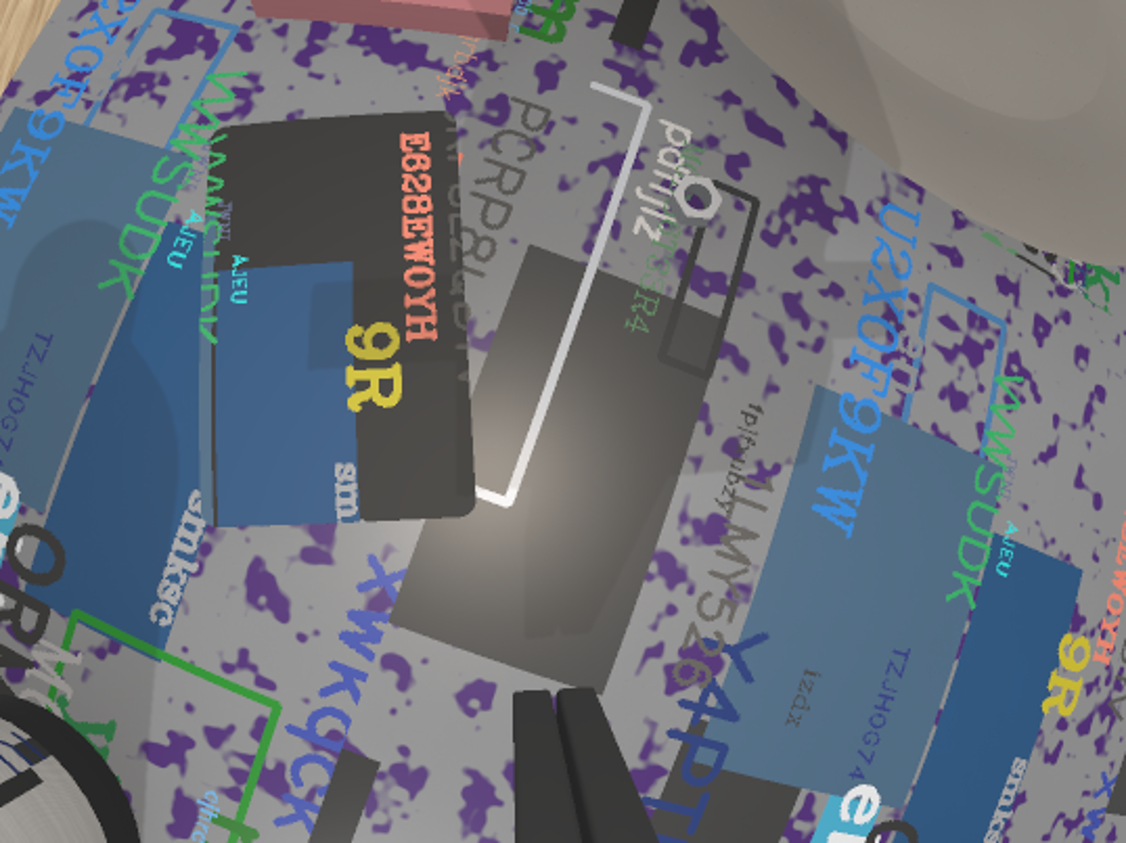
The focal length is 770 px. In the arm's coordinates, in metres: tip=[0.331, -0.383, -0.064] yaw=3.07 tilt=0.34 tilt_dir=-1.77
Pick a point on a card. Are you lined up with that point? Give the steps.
Card: at (333, 323)
Where the gripper would land: (535, 693)
Error right in the picture ≈ -0.036 m
Error up in the picture ≈ 0.075 m
Picture right, in the arm's axes = (cos(yaw), sin(yaw)) = (cos(3.07), sin(3.07)) = (-0.997, 0.072)
Picture up, in the arm's axes = (-sin(yaw), cos(yaw)) = (-0.072, -0.997)
Move = error right × picture right + error up × picture up = -0.036 × (-0.997, 0.072) + 0.075 × (-0.072, -0.997) = (0.030, -0.077) m
New position = tip + move = (0.331, -0.383) + (0.030, -0.077) = (0.361, -0.460) m
Length of the move = √(0.030² + (-0.077)²) = 0.083 m
Lined up (within 0.02 m)? 0.083 ≥ 0.02, so no
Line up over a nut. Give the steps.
Nut: at (704, 193)
Where the gripper would land: (535, 693)
Error right in the picture ≈ 0.041 m
Error up in the picture ≈ 0.101 m
Picture right, in the arm's axes = (cos(yaw), sin(yaw)) = (cos(3.07), sin(3.07)) = (-0.997, 0.072)
Picture up, in the arm's axes = (-sin(yaw), cos(yaw)) = (-0.072, -0.997)
Move = error right × picture right + error up × picture up = 0.041 × (-0.997, 0.072) + 0.101 × (-0.072, -0.997) = (-0.048, -0.098) m
New position = tip + move = (0.331, -0.383) + (-0.048, -0.098) = (0.283, -0.481) m
Length of the move = √((-0.048)² + (-0.098)²) = 0.109 m
Lined up before moving (within 0.02 m)? 0.109 ≥ 0.02, so no
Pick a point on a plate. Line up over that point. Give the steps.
Plate: at (974, 40)
Where the gripper would land: (535, 693)
Error right in the picture ≈ 0.132 m
Error up in the picture ≈ 0.155 m
Picture right, in the arm's axes = (cos(yaw), sin(yaw)) = (cos(3.07), sin(3.07)) = (-0.997, 0.072)
Picture up, in the arm's axes = (-sin(yaw), cos(yaw)) = (-0.072, -0.997)
Move = error right × picture right + error up × picture up = 0.132 × (-0.997, 0.072) + 0.155 × (-0.072, -0.997) = (-0.143, -0.145) m
New position = tip + move = (0.331, -0.383) + (-0.143, -0.145) = (0.188, -0.528) m
Length of the move = √((-0.143)² + (-0.145)²) = 0.204 m
Lined up before moving (within 0.02 m)? 0.204 ≥ 0.02, so no
